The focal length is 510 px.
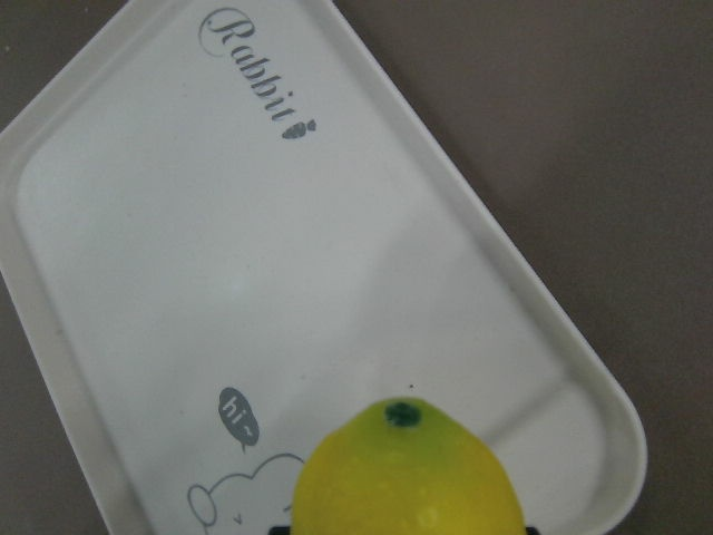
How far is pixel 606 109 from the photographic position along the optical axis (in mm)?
191

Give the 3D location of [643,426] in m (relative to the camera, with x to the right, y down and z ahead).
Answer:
(0.099, 0.056, 0.179)

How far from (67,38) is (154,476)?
241 millimetres

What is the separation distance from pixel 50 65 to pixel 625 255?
31.0cm

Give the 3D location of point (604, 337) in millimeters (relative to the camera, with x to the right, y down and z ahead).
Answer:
(89, 26, 185)

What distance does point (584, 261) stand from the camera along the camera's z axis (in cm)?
19.0

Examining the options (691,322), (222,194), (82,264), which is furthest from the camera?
(82,264)

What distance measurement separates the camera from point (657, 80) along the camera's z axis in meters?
0.186

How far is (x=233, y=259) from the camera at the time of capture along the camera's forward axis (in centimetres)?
23.9

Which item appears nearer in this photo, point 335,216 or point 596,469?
point 596,469

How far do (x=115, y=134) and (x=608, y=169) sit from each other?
0.772 ft

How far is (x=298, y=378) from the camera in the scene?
22.3 cm

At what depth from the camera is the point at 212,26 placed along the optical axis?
0.252 metres

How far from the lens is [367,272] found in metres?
0.216

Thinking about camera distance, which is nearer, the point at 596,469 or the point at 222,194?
the point at 596,469

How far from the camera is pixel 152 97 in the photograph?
0.262m

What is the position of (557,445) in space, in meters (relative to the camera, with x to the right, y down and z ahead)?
(0.072, 0.065, 0.186)

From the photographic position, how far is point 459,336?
0.659 feet

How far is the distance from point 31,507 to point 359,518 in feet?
0.775

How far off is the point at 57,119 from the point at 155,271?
0.111m

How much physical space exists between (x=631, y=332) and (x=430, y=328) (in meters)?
0.072

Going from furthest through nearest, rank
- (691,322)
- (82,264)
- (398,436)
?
(82,264), (691,322), (398,436)

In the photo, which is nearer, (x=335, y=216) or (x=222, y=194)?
(x=335, y=216)
